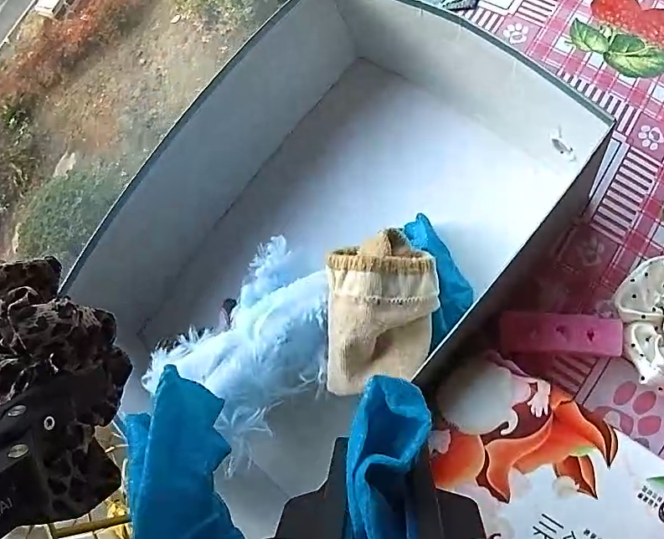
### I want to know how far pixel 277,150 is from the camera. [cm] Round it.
37 centimetres

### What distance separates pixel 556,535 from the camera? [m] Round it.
0.21 metres

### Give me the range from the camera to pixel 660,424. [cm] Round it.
25 centimetres

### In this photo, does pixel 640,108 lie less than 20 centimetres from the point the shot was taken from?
no

